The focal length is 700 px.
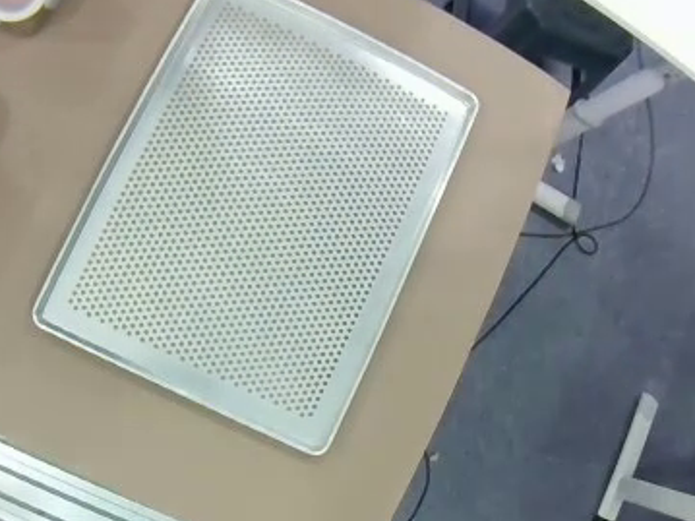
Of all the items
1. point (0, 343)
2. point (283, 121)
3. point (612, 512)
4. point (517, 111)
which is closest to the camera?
point (0, 343)

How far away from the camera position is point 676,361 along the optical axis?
1.81m

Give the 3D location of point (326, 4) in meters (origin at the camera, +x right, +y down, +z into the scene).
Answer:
(-0.016, -0.273, 0.716)

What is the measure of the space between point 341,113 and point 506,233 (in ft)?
0.69

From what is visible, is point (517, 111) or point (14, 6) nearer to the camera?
point (14, 6)

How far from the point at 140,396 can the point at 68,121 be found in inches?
10.87

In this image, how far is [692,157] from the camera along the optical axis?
1.90 meters

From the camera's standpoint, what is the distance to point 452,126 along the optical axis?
2.393ft

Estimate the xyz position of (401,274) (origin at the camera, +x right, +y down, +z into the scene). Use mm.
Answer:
(54, 13, 690)

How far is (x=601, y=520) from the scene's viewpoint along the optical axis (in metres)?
1.67

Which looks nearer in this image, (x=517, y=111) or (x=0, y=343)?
(x=0, y=343)

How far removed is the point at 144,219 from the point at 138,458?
0.23 metres

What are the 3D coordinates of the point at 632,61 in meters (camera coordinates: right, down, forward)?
(0.825, -0.585, 1.864)

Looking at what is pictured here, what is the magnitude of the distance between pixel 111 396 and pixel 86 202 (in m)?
0.18

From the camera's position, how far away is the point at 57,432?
23.47 inches

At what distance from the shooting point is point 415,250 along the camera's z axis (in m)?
0.69

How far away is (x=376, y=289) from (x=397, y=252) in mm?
43

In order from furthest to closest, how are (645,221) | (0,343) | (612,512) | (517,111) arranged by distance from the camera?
(645,221) → (612,512) → (517,111) → (0,343)

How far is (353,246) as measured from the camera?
2.252ft

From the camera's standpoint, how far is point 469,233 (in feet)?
2.36

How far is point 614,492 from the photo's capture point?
1679mm

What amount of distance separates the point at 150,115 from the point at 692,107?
180.1 cm

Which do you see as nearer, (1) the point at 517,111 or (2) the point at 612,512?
(1) the point at 517,111
